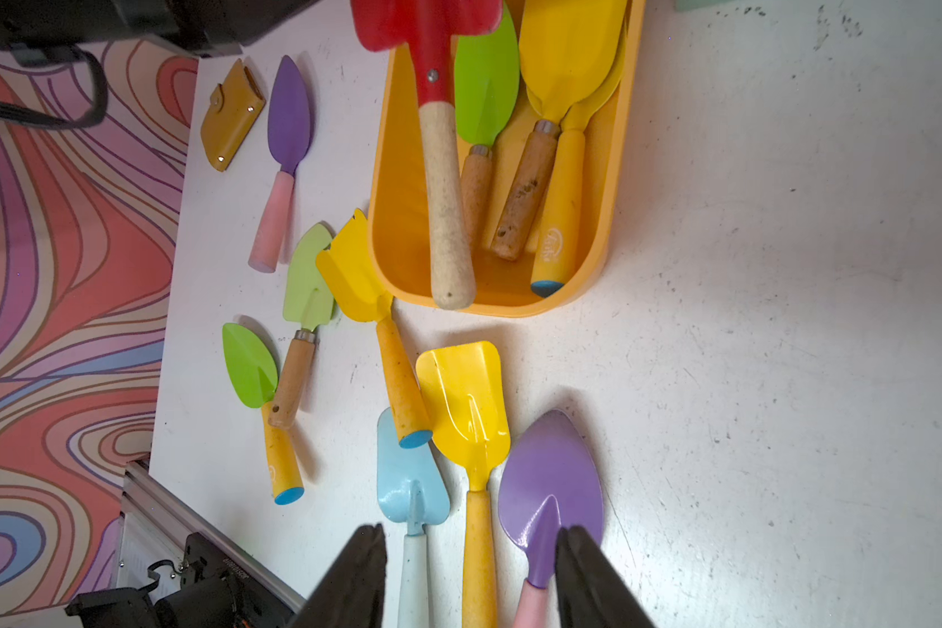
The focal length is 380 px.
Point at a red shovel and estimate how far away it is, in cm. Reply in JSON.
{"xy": [423, 24], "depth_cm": 17.0}
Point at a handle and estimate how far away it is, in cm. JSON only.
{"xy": [448, 245], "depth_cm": 17.8}
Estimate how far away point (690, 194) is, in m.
0.230
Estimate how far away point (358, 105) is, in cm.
37.4
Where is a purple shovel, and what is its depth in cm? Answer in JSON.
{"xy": [289, 103], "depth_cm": 40.9}
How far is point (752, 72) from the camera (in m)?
0.218
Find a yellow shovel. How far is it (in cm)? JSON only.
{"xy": [460, 375], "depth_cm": 28.6}
